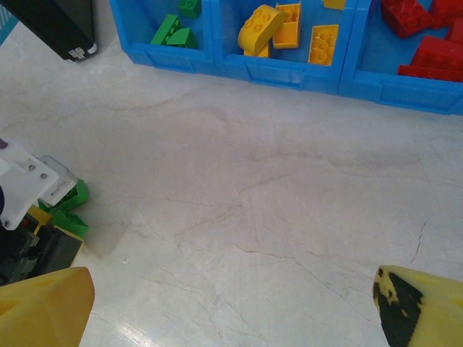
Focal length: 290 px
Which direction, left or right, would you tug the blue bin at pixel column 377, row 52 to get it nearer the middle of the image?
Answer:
Left.
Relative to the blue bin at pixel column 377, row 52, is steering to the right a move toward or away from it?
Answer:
Toward.
